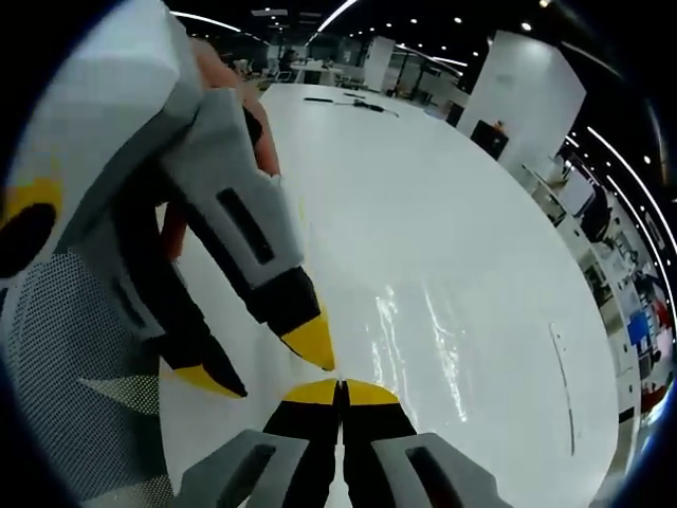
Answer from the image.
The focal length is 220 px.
Can you tell if the surface at x=373, y=98 is more than 220cm away from the camera?
1: Yes
2: No
Answer: 2: No
How far from the camera would you say the surface at x=330, y=87 is?
1: 205.9cm
2: 109.6cm
Answer: 2: 109.6cm
Say the depth of the surface at x=333, y=135.
1: 49.1cm
2: 92.1cm
Answer: 1: 49.1cm
Tell me if the surface at x=308, y=88 is farther away than the surface at x=392, y=246.
1: No
2: Yes
Answer: 2: Yes
